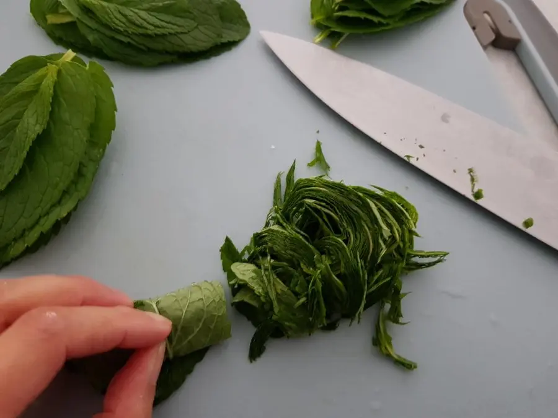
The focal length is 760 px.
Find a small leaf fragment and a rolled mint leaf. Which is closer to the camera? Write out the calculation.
Small leaf fragment: at (319, 159), depth ≈ 27.4 cm
Rolled mint leaf: at (182, 341), depth ≈ 24.3 cm
Depths: 24.3 < 27.4
Closer to the camera: rolled mint leaf
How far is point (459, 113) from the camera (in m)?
0.275
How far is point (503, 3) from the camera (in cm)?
31.1
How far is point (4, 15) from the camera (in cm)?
29.4
